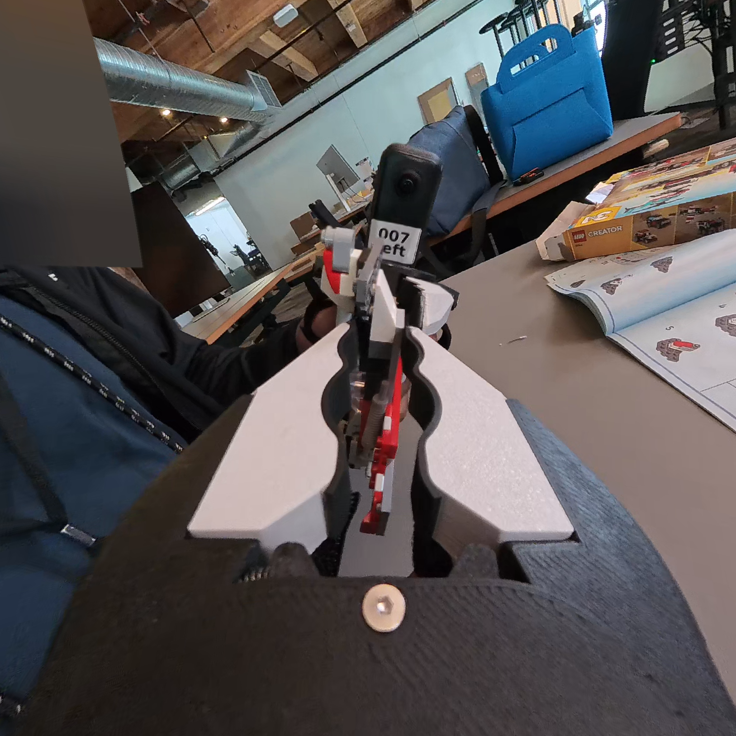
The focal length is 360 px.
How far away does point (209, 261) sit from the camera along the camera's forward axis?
7.424 feet

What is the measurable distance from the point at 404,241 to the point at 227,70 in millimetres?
6203

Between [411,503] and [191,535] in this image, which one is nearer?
[191,535]

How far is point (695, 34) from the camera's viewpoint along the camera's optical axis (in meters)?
1.849

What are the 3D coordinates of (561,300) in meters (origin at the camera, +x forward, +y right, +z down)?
(0.413, 0.227, -0.079)

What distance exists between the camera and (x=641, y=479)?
0.212 metres

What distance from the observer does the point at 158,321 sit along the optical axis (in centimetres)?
37.9

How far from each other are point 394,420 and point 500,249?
1155mm

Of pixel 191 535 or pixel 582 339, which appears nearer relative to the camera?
pixel 191 535

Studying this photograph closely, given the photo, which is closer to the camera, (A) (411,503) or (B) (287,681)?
(B) (287,681)

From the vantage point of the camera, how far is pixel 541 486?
7.2cm

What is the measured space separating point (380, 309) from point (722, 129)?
4141 millimetres

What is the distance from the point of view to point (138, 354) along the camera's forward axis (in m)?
0.285

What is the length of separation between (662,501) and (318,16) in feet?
22.137

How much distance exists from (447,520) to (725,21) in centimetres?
309.9

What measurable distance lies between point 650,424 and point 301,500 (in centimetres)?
26.3

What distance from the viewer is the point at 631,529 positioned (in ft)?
0.211

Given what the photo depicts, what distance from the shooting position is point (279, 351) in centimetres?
34.7

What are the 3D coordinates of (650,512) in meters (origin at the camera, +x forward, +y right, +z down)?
(0.196, 0.157, 0.080)

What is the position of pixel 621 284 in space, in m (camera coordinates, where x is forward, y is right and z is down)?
(0.316, 0.231, -0.075)

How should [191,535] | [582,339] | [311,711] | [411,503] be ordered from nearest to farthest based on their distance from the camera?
[311,711]
[191,535]
[411,503]
[582,339]

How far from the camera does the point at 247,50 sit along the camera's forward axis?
4700mm

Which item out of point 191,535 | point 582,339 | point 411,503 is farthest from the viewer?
point 582,339
